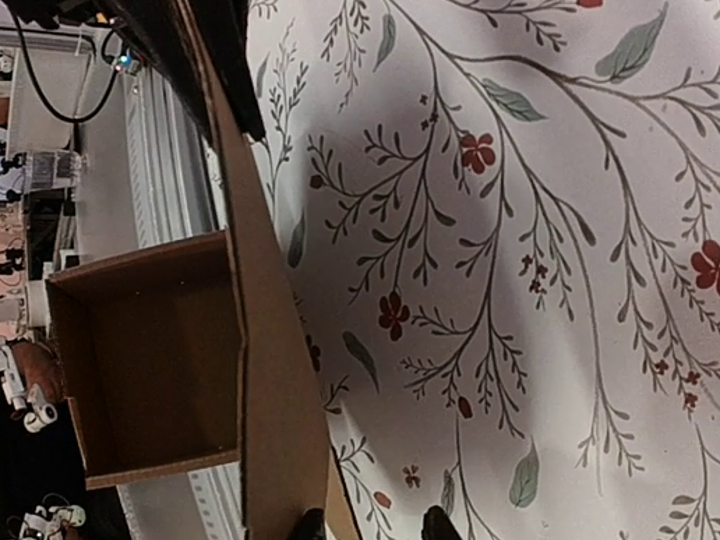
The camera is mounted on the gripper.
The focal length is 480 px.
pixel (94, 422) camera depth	22.1 centimetres.
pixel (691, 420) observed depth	10.8 centimetres.
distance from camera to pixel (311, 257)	23.2 centimetres.
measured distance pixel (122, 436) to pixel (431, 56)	25.6 centimetres.
